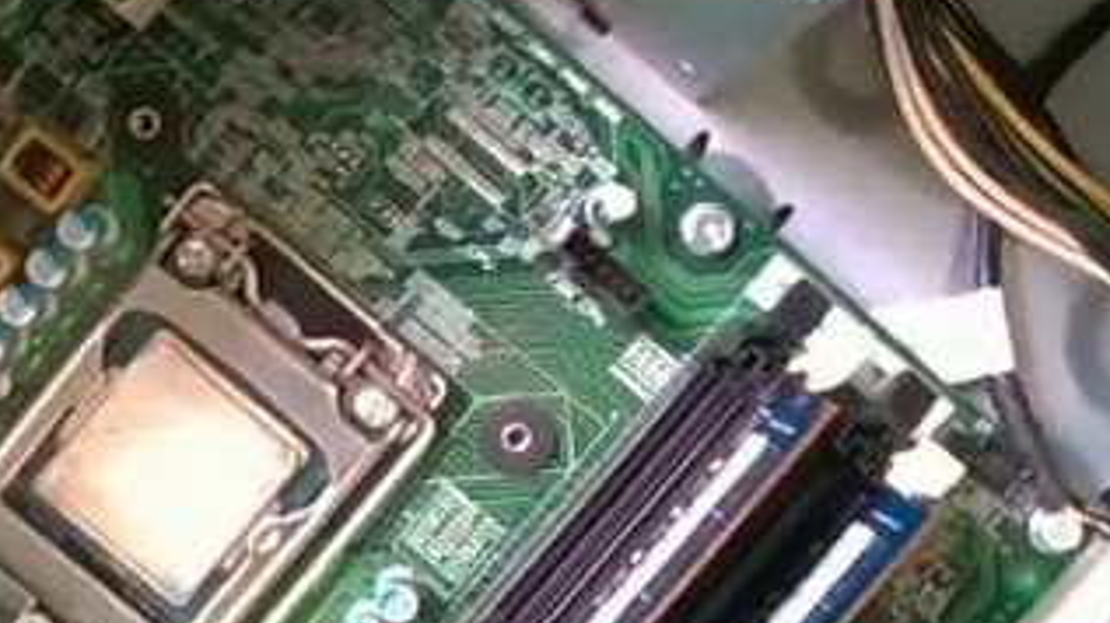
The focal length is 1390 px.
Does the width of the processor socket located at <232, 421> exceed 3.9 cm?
Yep
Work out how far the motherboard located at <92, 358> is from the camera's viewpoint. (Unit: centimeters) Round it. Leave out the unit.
21
